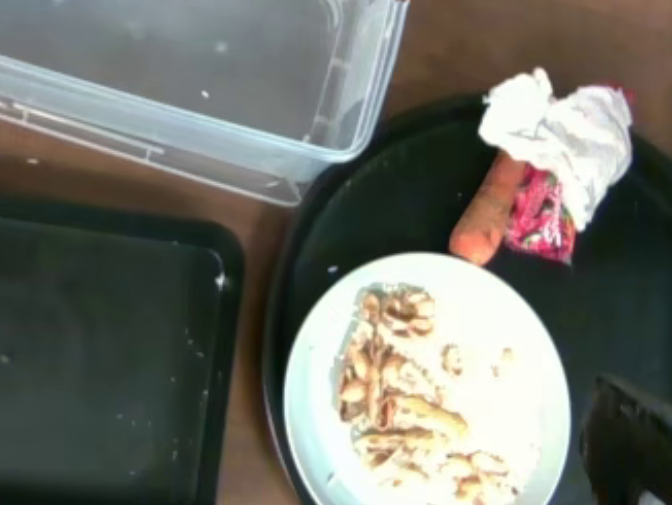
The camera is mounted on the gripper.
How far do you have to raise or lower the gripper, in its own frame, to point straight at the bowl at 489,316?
down by 207mm
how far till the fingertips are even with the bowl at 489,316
293mm
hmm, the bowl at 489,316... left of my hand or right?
right
